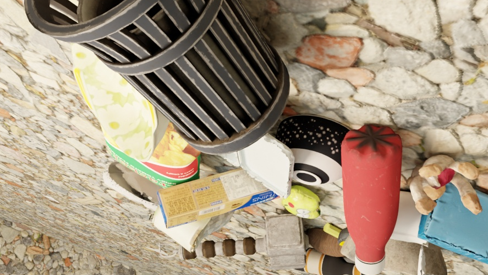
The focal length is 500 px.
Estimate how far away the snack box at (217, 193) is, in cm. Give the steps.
Edges: (165, 224), (276, 193)
Physical size ≈ 19.0 cm
Size in the image = √((276 - 165)² + (224 - 193)²) = 115 px
Distance from the camera = focal length · physical size / size in the image = 500 · 19.0 / 115 = 82.6 cm
